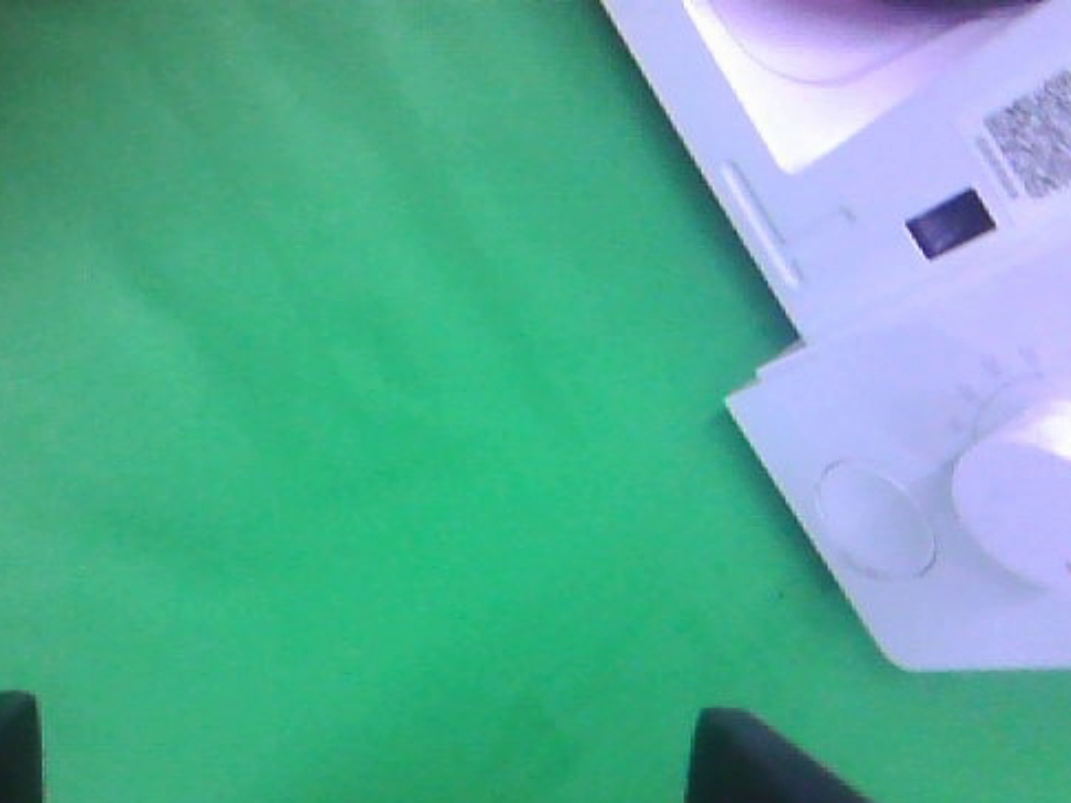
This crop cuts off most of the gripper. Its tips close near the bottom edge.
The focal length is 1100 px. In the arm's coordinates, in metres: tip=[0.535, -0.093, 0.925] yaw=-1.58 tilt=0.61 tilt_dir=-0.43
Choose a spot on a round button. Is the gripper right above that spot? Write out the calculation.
Round button: at (877, 525)
Going straight down, the gripper lands at: (178, 732)
Offset right in the picture ≈ 0.161 m
Offset up in the picture ≈ 0.051 m
Picture right, in the arm's axes = (cos(yaw), sin(yaw)) = (cos(-1.58), sin(-1.58)) = (-0.009, -1.000)
Picture up, in the arm's axes = (-sin(yaw), cos(yaw)) = (1.000, -0.009)
Move = offset right × picture right + offset up × picture up = 0.161 × (-0.009, -1.000) + 0.051 × (1.000, -0.009) = (0.050, -0.161) m
Goal = tip + move = (0.535, -0.093) + (0.050, -0.161) = (0.585, -0.254) m
Distance to move = √(0.050² + (-0.161)²) = 0.169 m
Lined up (within 0.02 m)? 0.169 ≥ 0.02, so no
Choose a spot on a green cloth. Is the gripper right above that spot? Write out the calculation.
Green cloth: at (229, 377)
Going straight down, the gripper lands at: (178, 732)
Offset right in the picture ≈ 0.009 m
Offset up in the picture ≈ 0.093 m
Picture right, in the arm's axes = (cos(yaw), sin(yaw)) = (cos(-1.58), sin(-1.58)) = (-0.009, -1.000)
Picture up, in the arm's axes = (-sin(yaw), cos(yaw)) = (1.000, -0.009)
Move = offset right × picture right + offset up × picture up = 0.009 × (-0.009, -1.000) + 0.093 × (1.000, -0.009) = (0.093, -0.010) m
Goal = tip + move = (0.535, -0.093) + (0.093, -0.010) = (0.628, -0.103) m
Distance to move = √(0.093² + (-0.010)²) = 0.094 m
Lined up (within 0.02 m)? 0.094 ≥ 0.02, so no
